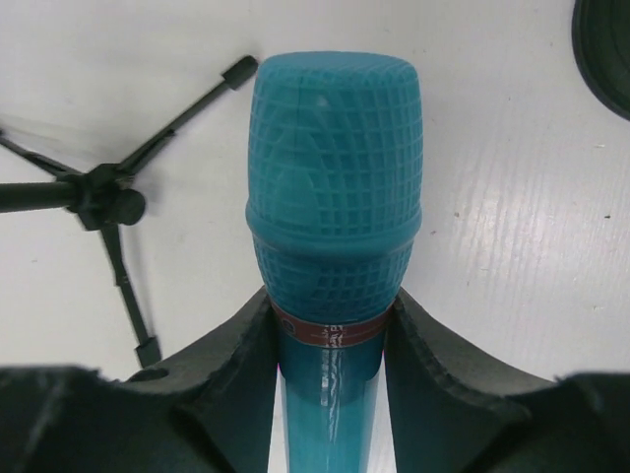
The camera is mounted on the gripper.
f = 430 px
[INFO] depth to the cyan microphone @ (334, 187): 0.089 m
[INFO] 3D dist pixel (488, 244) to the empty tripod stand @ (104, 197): 0.226 m
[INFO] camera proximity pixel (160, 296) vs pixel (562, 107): Pixel (562, 107)
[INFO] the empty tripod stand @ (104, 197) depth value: 0.257 m
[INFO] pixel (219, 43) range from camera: 0.265 m
